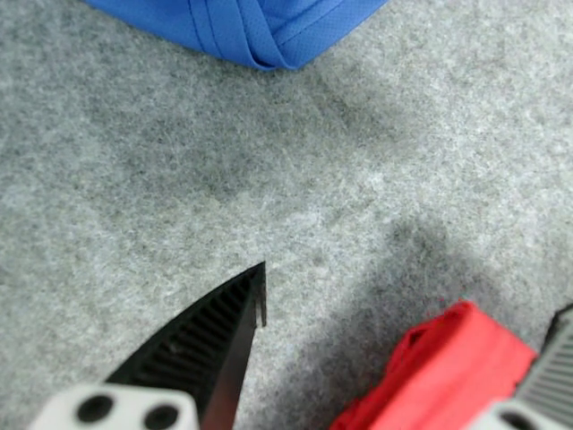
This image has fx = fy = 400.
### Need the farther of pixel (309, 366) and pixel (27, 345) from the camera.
pixel (309, 366)

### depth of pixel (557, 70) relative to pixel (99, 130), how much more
2.0 inches

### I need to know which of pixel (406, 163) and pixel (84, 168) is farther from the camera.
pixel (406, 163)

